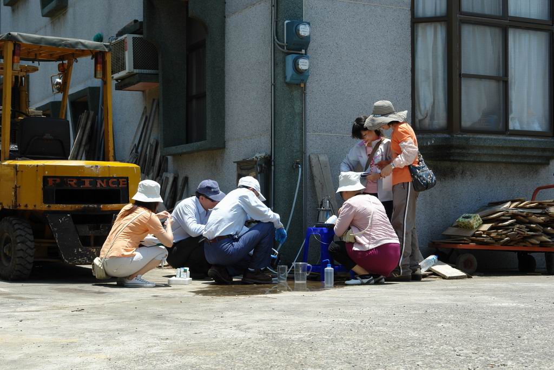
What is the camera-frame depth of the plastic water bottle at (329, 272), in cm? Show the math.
Edges: (328, 260), (327, 287)
True size across the line of sight ≈ 30.6 cm
Apparent size = sqrt((328 - 327)^2 + (287 - 260)^2) = 27 px
Focal length ≈ 830 px
Depth = focal length * true size / apparent size = 830 * 30.6 / 27 = 940.7 cm
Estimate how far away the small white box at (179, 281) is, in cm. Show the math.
Edges: (167, 281), (192, 280)
True size across the line of sight ≈ 28.7 cm
Apparent size = sqrt((192 - 167)^2 + (281 - 280)^2) = 25 px
Depth = focal length * true size / apparent size = 830 * 28.7 / 25 = 952.8 cm
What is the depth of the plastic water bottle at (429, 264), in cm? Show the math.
Edges: (420, 269), (437, 256)
True size across the line of sight ≈ 27.5 cm
Apparent size = sqrt((437 - 420)^2 + (269 - 256)^2) = 21 px
Depth = focal length * true size / apparent size = 830 * 27.5 / 21 = 1086.9 cm
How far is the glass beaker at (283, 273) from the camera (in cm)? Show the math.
Edges: (282, 264), (283, 282)
True size across the line of sight ≈ 20.3 cm
Apparent size = sqrt((283 - 282)^2 + (282 - 264)^2) = 18 px
Depth = focal length * true size / apparent size = 830 * 20.3 / 18 = 936.1 cm
